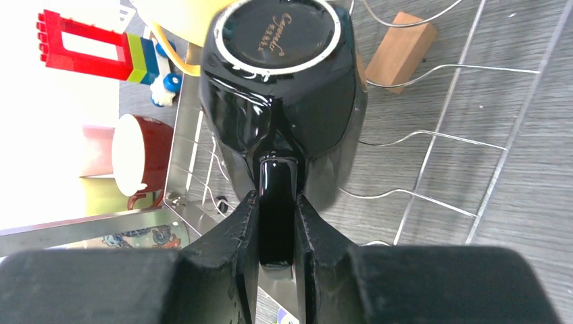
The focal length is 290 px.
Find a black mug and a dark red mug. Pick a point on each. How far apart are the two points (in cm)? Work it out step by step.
Black mug: at (283, 96), depth ≈ 10.8 cm
Dark red mug: at (142, 134), depth ≈ 37.1 cm
Gap across the image ≈ 18.0 cm
Depth gap = 37.1 - 10.8 = 26.3 cm
Straight-line distance = √(gap across the image² + depth gap²) = √(18.0² + 26.3²) = 31.9 cm
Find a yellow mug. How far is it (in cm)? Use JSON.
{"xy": [184, 16], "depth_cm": 20.0}
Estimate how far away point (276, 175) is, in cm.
12.0
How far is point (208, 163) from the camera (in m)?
0.405
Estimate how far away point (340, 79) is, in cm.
11.4
